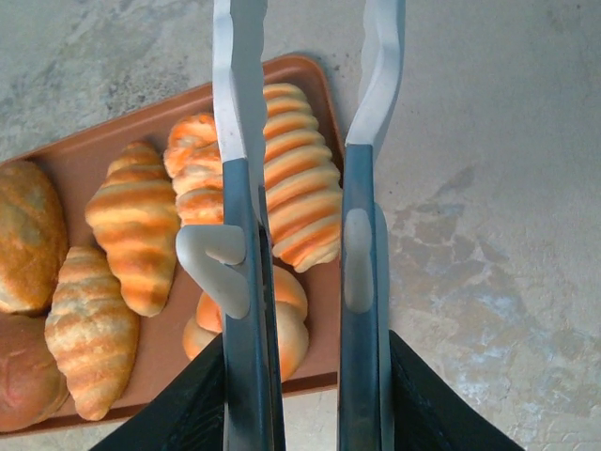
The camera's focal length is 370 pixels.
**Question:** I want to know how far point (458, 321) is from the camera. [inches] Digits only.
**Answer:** 10

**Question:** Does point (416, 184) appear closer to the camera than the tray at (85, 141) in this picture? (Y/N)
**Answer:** Y

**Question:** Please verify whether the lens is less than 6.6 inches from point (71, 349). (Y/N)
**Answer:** N

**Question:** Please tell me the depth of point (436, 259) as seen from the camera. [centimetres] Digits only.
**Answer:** 26

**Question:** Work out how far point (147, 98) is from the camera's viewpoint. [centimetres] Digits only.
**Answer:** 37

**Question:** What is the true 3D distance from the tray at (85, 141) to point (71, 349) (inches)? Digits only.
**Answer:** 8

